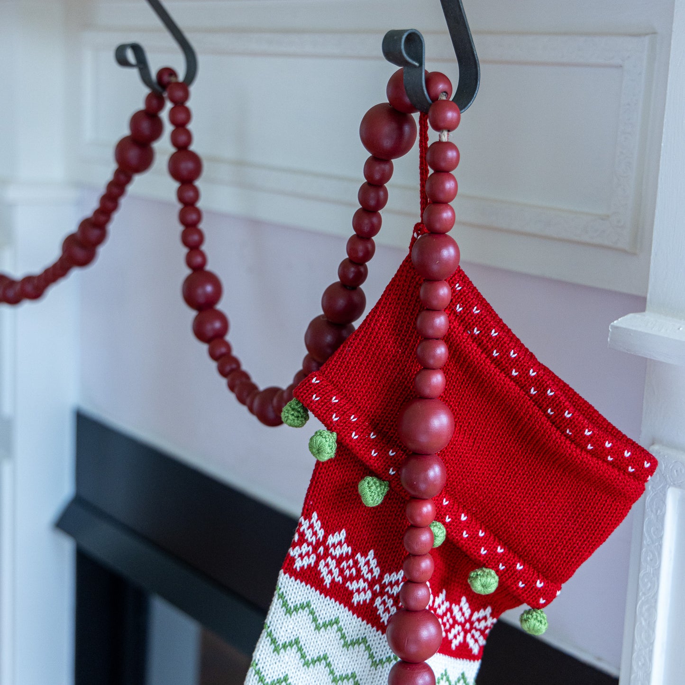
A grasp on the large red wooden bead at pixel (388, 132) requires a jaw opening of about 1.4 inches.
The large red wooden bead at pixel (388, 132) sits 29.9 inches from the camera.
